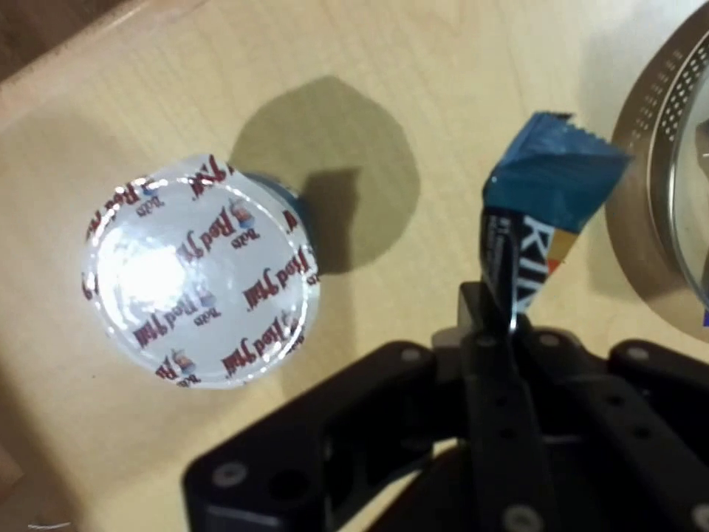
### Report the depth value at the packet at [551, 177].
Approx. 13.7 centimeters

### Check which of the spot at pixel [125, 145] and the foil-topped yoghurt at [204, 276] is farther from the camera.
The spot at pixel [125, 145]

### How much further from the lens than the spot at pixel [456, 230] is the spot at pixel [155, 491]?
Approx. 7.1 centimeters

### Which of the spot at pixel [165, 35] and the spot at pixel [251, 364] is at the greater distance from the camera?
The spot at pixel [165, 35]

